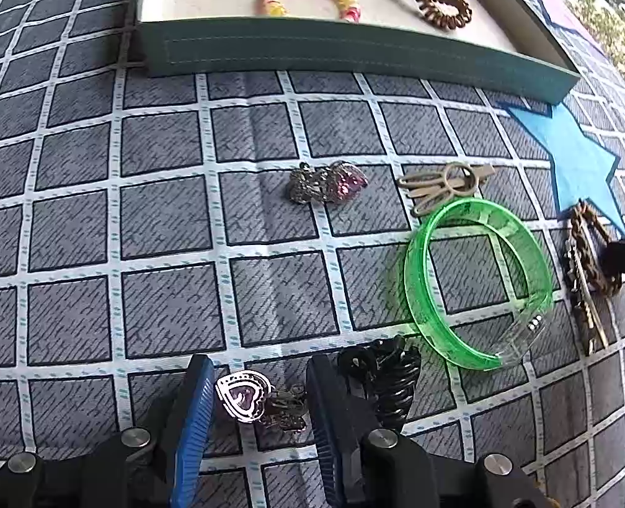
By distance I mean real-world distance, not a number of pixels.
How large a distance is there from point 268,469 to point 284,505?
0.051 ft

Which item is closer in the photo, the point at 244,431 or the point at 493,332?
the point at 244,431

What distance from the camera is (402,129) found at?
189 mm

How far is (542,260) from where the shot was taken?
16.1cm

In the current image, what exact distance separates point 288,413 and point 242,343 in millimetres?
30

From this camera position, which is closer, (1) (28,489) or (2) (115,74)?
(1) (28,489)

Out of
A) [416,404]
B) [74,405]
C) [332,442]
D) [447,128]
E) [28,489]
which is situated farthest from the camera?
[447,128]

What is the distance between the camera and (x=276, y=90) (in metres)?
0.181

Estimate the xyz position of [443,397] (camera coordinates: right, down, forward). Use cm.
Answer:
(5.4, 5.7, 14.2)

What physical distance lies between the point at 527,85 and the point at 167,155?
9.27 inches

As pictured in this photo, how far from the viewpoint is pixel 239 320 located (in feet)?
0.451

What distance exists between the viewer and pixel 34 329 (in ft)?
0.391

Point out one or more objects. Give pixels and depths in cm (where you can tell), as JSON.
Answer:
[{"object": "checked cloth", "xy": [21, 240], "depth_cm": 13.0}, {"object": "heart pendant", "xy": [244, 396], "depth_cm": 12.2}, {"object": "green-sided tray", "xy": [343, 51], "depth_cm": 18.3}, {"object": "green bangle", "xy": [480, 284]}, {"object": "blue star", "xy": [579, 160], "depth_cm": 22.1}]

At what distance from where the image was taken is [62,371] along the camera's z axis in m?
0.116

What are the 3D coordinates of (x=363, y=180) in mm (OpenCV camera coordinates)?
(22, -30, 158)

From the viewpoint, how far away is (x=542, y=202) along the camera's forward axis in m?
0.194

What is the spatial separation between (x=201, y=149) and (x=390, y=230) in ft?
0.297

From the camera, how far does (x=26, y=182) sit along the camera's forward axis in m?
0.139
